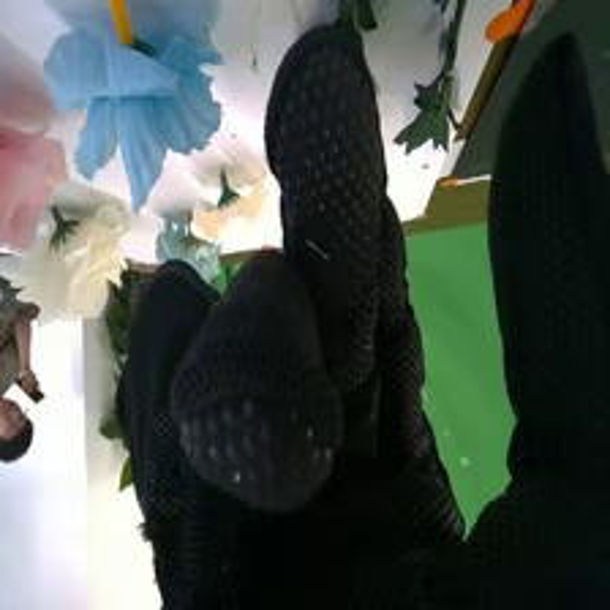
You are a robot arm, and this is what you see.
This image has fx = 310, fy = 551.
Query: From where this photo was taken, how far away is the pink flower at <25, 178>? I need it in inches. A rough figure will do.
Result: about 4 inches
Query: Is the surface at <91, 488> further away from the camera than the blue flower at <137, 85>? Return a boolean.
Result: true
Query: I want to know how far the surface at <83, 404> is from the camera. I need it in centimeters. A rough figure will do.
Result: about 242 centimeters
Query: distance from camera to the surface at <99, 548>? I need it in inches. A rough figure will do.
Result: about 97 inches
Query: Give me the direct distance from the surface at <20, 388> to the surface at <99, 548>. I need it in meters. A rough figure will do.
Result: about 0.94 meters
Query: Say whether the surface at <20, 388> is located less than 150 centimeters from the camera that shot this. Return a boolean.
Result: false
